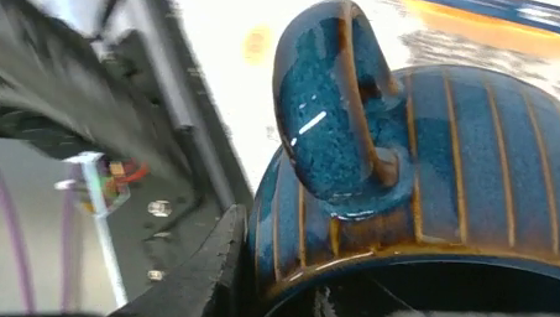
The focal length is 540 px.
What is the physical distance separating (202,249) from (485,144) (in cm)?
5.8

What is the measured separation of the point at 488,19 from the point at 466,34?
0.04 meters

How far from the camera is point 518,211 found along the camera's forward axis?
85 millimetres

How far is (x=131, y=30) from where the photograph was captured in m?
0.52

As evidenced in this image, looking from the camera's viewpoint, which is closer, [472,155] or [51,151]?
[472,155]

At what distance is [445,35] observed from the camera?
13.59 inches

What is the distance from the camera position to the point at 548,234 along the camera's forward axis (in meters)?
0.08

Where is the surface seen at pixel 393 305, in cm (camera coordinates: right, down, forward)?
(1.7, 2.2, 8.2)

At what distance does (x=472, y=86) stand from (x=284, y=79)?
0.04 m

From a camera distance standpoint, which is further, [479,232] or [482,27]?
[482,27]

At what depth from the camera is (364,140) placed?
0.263 ft

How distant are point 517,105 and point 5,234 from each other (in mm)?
594

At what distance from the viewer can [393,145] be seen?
3.71 inches

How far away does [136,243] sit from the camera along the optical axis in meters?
0.46

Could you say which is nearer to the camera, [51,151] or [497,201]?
[497,201]

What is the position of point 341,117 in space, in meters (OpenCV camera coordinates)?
(0.009, -0.006, 0.080)

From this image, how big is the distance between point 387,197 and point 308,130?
1.7 centimetres

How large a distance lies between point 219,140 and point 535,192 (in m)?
0.36

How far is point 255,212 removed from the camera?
116 millimetres

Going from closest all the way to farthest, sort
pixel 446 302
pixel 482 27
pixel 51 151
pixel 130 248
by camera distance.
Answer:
1. pixel 446 302
2. pixel 482 27
3. pixel 51 151
4. pixel 130 248

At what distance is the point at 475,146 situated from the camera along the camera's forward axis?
0.09 metres

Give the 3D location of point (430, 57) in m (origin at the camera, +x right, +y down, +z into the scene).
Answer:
(0.098, -0.066, 0.349)

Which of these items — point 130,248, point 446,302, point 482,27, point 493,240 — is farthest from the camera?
point 130,248
